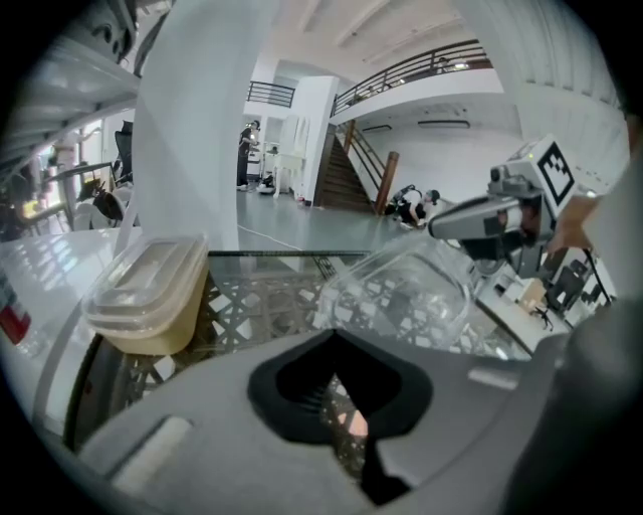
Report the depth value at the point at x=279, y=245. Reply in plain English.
The estimated depth of the point at x=279, y=245 from the camera is 109.4 cm.

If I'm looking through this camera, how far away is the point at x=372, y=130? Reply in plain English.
The point at x=372, y=130 has a depth from the camera of 409.7 cm.

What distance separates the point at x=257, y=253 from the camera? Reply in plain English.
The point at x=257, y=253 is at a depth of 26.6 cm.

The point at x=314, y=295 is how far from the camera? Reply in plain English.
The distance from the camera to the point at x=314, y=295 is 22.3 cm.

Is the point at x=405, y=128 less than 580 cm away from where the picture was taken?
Yes

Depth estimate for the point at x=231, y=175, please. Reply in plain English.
Seen from the camera, the point at x=231, y=175 lies at a depth of 37.1 cm.

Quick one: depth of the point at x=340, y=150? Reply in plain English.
From the lens, the point at x=340, y=150 is about 397.5 cm away.

